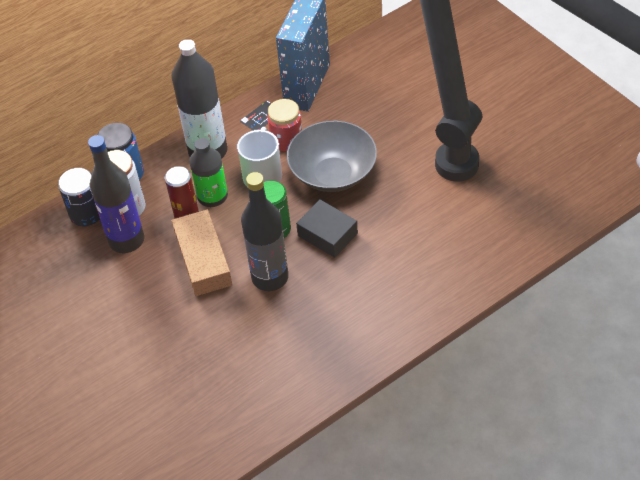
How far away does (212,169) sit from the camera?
238.3 cm

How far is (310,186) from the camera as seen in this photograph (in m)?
2.428

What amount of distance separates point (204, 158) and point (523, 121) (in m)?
0.720

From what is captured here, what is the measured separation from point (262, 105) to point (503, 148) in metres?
0.553

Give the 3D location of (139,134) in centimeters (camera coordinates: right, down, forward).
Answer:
(-47.4, -27.7, 305.6)

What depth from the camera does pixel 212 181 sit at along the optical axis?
2.408m

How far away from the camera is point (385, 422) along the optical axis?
2960mm

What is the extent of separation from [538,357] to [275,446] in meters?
1.145

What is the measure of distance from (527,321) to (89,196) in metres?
1.300

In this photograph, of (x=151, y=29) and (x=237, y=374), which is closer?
(x=237, y=374)

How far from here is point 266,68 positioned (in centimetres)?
319.9

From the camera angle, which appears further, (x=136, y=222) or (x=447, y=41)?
(x=136, y=222)

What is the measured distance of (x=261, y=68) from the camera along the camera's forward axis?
3187 millimetres

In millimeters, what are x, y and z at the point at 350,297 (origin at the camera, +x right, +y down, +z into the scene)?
(60, 114, 2307)

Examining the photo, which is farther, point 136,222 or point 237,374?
point 136,222

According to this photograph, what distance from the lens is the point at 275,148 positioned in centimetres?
247.8

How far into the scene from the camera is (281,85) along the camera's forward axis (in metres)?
2.585
